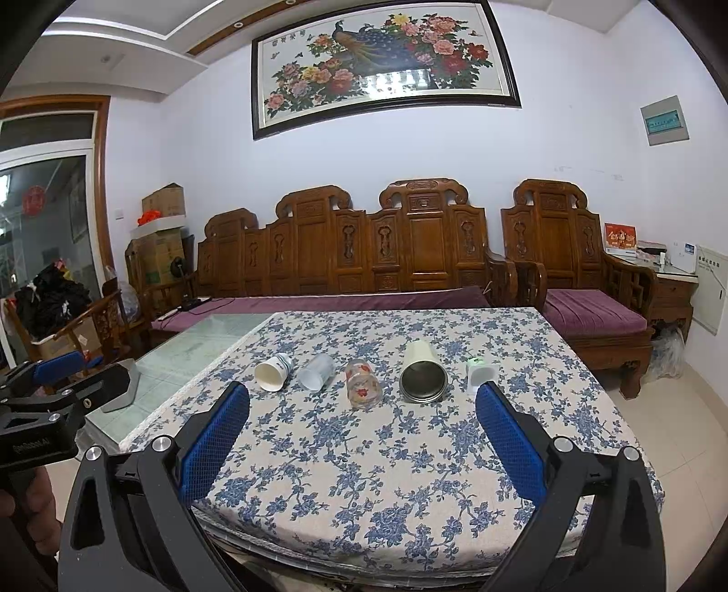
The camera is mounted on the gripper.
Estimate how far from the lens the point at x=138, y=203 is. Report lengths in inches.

That's 71.2 in.

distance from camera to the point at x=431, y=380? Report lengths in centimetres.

Looks like 51.4 cm.

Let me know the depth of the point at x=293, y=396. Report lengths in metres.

Roughly 0.562 m.

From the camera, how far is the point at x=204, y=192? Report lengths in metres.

Around 1.909 m.

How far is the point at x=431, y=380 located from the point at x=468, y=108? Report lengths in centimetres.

Close to 165.6 cm.

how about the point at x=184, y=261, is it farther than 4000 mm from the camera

no

